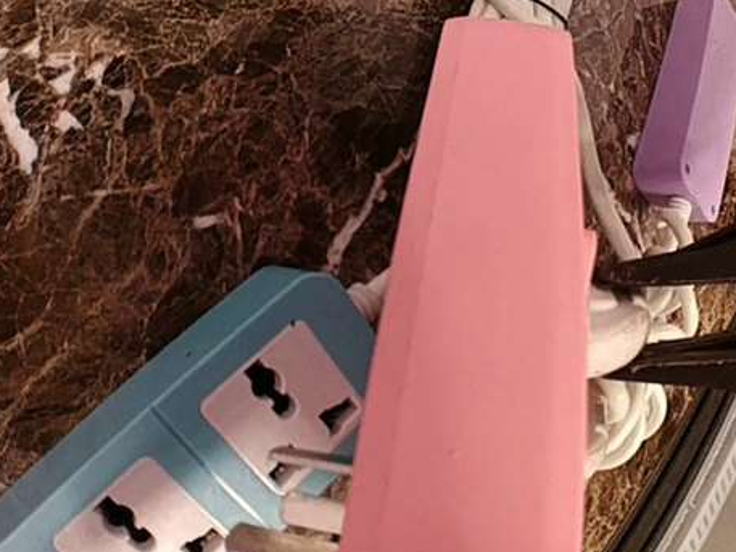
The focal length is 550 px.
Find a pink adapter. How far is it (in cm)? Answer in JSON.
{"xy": [464, 510], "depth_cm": 6.2}
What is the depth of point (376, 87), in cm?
17.8
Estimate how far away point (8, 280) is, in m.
0.110
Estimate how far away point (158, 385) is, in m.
0.109
